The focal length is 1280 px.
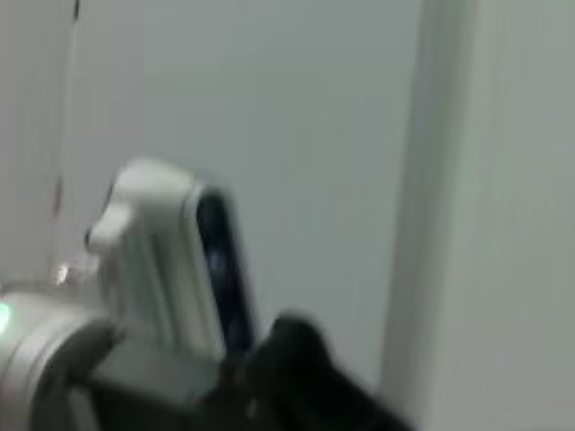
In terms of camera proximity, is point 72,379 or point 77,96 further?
point 77,96

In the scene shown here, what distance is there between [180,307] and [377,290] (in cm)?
100.0

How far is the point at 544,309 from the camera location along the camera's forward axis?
104.4cm

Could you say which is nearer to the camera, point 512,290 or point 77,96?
point 512,290

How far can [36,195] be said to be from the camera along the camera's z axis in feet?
4.920

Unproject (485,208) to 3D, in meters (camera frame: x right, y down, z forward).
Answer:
(0.191, -0.007, 1.229)

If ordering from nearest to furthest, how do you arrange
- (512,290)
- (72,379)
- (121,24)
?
(72,379) < (512,290) < (121,24)

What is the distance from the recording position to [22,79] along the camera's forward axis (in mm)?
1481

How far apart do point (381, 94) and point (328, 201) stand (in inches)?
5.33

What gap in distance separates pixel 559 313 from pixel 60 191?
67.9 cm

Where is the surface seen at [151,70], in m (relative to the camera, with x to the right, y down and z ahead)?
(-0.148, -0.159, 1.431)

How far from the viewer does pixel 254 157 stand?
56.64 inches

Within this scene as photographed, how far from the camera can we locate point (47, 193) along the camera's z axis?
1.500m

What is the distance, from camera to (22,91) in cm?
148.3

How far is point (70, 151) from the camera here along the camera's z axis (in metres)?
1.440

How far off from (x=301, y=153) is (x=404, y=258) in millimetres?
167

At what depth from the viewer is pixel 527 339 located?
1.073 metres

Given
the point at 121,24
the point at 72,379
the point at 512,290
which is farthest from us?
the point at 121,24

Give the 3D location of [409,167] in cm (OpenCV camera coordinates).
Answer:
(13.6, -5.4, 143.6)

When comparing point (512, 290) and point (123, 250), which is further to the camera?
point (512, 290)

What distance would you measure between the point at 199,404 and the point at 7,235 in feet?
3.669

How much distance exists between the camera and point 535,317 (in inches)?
41.82

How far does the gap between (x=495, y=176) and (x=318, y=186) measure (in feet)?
0.953
